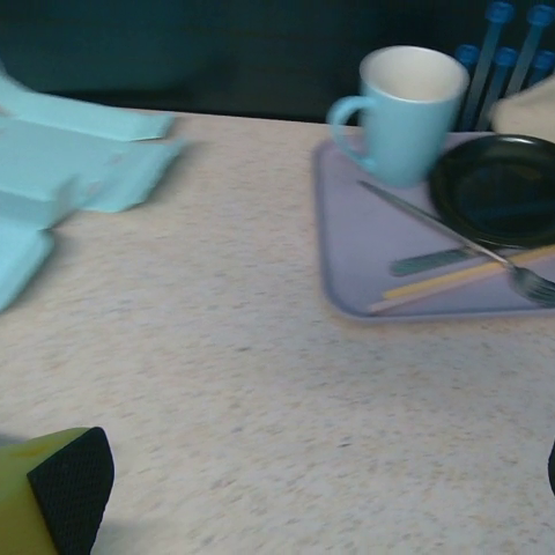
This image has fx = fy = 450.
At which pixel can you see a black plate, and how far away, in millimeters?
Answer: (x=512, y=191), 416 millimeters
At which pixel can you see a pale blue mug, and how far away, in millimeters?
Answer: (x=409, y=109), 354 millimeters
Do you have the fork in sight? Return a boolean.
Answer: True
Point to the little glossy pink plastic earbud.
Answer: I can't find the little glossy pink plastic earbud in this picture.
